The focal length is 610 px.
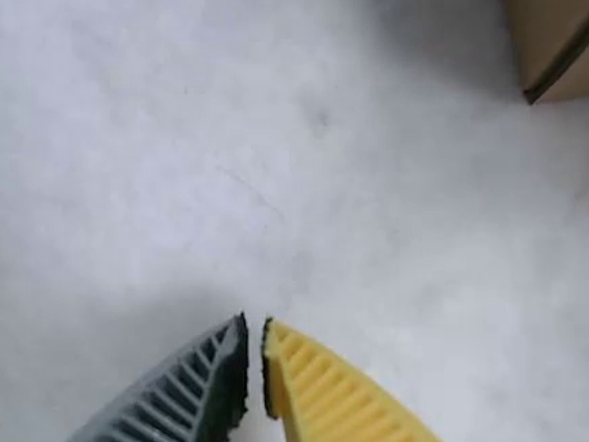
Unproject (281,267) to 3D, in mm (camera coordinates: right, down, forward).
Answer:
(-3, 12, 158)

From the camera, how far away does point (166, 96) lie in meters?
0.171

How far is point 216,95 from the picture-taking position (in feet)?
0.553

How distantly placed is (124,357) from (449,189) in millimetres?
95

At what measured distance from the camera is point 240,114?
167 mm

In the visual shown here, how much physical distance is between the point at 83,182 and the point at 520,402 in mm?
127

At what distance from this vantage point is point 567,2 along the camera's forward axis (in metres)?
0.119

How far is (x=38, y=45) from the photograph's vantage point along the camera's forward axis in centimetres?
17.9

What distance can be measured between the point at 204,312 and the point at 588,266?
95 millimetres

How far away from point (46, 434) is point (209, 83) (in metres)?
0.103

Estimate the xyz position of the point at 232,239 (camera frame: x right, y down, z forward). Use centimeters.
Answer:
(-1.6, 0.5, 16.1)

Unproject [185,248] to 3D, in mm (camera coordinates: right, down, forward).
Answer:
(-29, 7, 162)

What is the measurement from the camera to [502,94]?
0.518ft

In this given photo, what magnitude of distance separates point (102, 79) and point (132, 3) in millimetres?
24

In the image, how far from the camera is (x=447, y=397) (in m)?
0.147

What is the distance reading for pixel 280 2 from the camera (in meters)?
0.171

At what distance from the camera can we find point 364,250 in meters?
0.156

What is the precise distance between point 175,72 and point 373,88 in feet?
0.180
